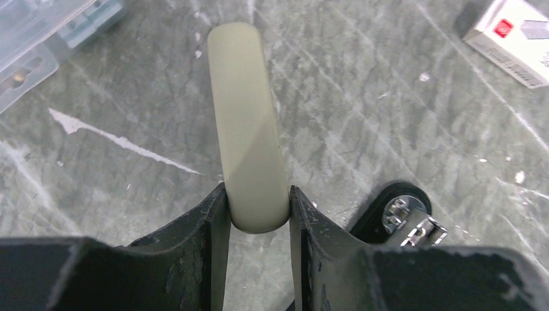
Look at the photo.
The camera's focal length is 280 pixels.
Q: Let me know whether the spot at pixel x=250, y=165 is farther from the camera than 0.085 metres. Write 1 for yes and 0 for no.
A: 1
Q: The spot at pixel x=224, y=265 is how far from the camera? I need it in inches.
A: About 4.7 inches
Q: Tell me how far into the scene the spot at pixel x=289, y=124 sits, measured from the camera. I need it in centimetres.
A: About 17.9 centimetres
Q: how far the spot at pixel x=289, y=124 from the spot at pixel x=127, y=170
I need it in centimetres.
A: About 10.7 centimetres
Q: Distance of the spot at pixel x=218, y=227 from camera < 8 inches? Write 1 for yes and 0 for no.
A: 1
